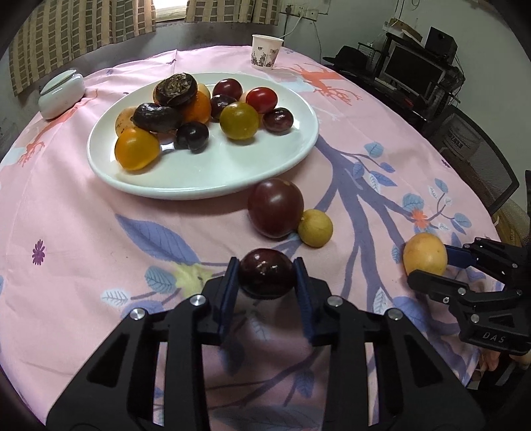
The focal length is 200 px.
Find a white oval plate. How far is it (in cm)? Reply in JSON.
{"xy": [199, 172], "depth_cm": 16.7}
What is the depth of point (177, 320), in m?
0.064
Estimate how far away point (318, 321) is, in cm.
7.1
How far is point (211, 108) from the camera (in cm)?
20.3
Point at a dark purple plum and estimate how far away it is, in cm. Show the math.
Pixel: (266, 274)
Opposite edges: (238, 274), (295, 274)
Apparent size = 295 - 238 = 57 px
Real size ≈ 3.1 cm
Distance = focal length · real size / apparent size = 200 · 3.1 / 57 = 10.9 cm
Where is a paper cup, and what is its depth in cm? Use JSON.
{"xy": [265, 51], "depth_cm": 34.7}
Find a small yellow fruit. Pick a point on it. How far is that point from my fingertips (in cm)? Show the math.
Where the fingertips would meet: pixel (265, 263), depth ≈ 13.1 cm
Small yellow fruit: pixel (315, 228), depth ≈ 13.4 cm
Forward = object depth - fingertip depth = 13.4 - 13.1 = 0.3 cm
Right of the fingertips ≈ 3.4 cm
Down from the fingertips ≈ -2.3 cm
Total distance = √(forward² + right² + down²) = √(0.3² + 3.4² + (-2.3)²) = 4.1 cm
